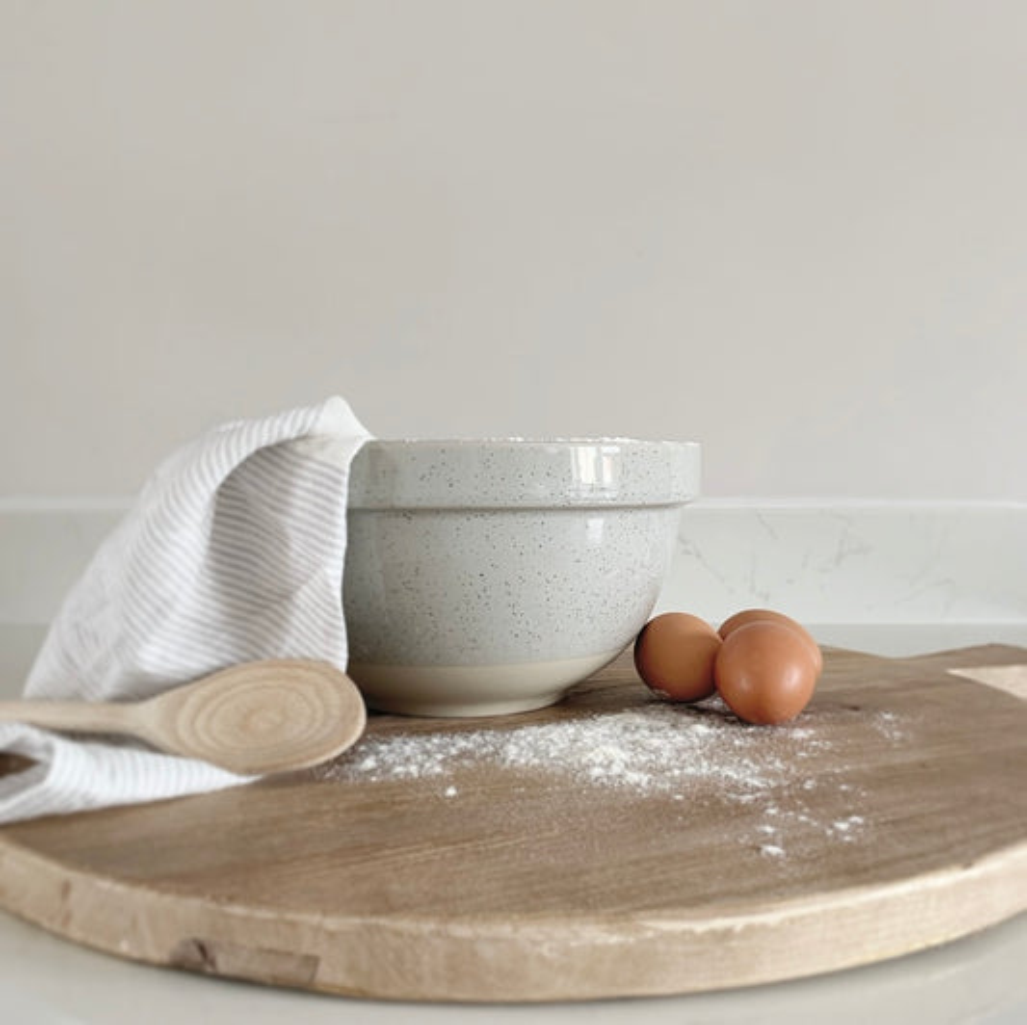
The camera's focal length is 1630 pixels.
- I need to know which of the speckled ceramic bowl @ (505,567) and the spot at (814,841) is farther from the camera.
A. the speckled ceramic bowl @ (505,567)
B. the spot at (814,841)
- A. the speckled ceramic bowl @ (505,567)
- How far off is the speckled ceramic bowl @ (505,567) from the brown egg @ (765,673)?
A. 5.0 inches
B. 3.5 inches
- A. 5.0 inches
- For this image, determine the depth of the brown egg @ (765,673).
A. 28.4 inches
B. 9.2 inches
C. 49.8 inches
D. 16.2 inches
- A. 28.4 inches
- How far from the camera would you say the spot at (421,505) is?
A. 12.4 inches
B. 2.6 inches
C. 5.7 inches
D. 26.7 inches
- D. 26.7 inches
- How far does the camera sit from the spot at (717,831)?
A. 12.5 inches
B. 22.7 inches
- B. 22.7 inches
- What is the Euclidean distance between the spot at (814,841) and the spot at (717,831)?
A. 1.3 inches
B. 0.9 inches
C. 0.6 inches
D. 0.4 inches
- A. 1.3 inches
- distance from camera to the spot at (266,550)?
A. 47.2 inches
B. 26.3 inches
- B. 26.3 inches
